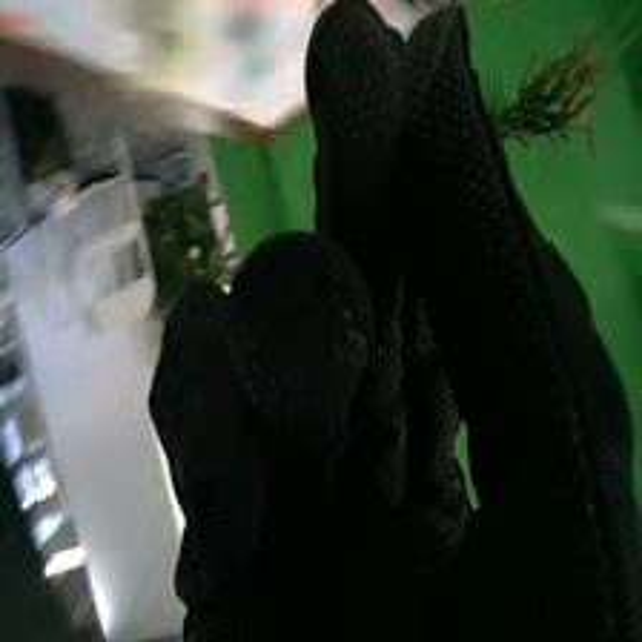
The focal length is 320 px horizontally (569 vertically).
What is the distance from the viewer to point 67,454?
2.656 meters

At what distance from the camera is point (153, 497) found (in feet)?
8.550

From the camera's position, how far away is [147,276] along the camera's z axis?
2.570 metres

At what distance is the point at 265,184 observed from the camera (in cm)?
147.3

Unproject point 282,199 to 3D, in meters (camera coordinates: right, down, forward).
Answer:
(-0.191, -0.307, 1.481)

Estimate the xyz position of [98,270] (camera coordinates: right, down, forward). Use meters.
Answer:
(-1.805, -0.216, 2.574)

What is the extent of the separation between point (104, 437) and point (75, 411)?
0.268 metres

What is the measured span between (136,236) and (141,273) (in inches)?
6.90

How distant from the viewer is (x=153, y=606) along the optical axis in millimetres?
2721

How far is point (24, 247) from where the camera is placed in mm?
2502

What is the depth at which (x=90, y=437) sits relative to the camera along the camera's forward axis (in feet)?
8.577

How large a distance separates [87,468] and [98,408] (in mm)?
329

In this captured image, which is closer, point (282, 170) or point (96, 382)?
point (282, 170)

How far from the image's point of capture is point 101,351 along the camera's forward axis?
2.540m

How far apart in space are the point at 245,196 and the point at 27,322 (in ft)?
7.627

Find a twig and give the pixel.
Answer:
[551, 98]

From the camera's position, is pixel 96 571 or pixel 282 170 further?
pixel 96 571
